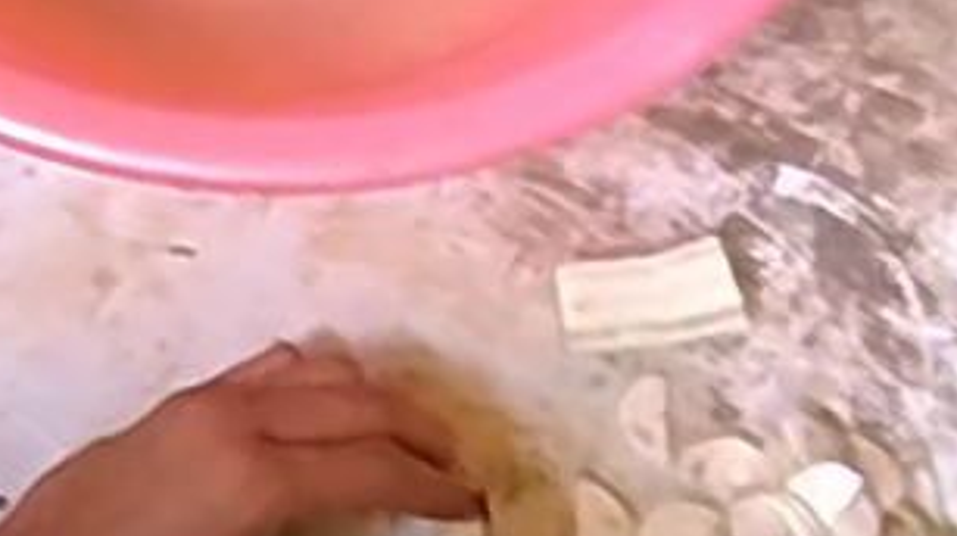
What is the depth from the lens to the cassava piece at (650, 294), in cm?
56.3
